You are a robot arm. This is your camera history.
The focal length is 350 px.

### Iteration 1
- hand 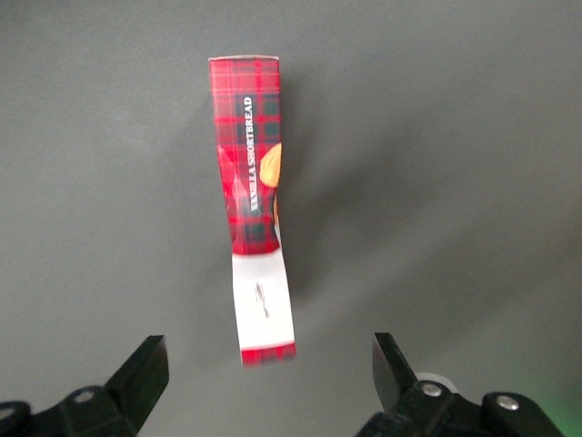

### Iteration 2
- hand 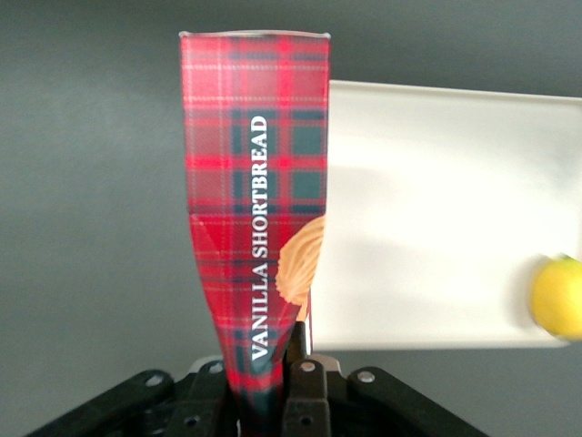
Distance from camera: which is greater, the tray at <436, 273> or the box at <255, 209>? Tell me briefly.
The tray is further.
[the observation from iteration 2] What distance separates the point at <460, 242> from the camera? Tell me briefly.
About 37.2 cm from the camera.
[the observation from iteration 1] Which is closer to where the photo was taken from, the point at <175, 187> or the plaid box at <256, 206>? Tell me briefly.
Going with the plaid box at <256, 206>.
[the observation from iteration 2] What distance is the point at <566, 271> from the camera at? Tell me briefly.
The camera is 35.9 cm from the point at <566, 271>.
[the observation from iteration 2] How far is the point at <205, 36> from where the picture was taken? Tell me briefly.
The point at <205, 36> sits about 8.4 cm away.
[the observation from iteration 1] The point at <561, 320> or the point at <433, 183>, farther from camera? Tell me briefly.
Farther: the point at <561, 320>
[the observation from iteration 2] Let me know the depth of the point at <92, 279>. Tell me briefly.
I'd say 34.8 cm.
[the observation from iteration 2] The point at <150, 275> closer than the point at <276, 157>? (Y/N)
N.
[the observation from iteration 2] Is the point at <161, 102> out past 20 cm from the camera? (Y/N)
Y.
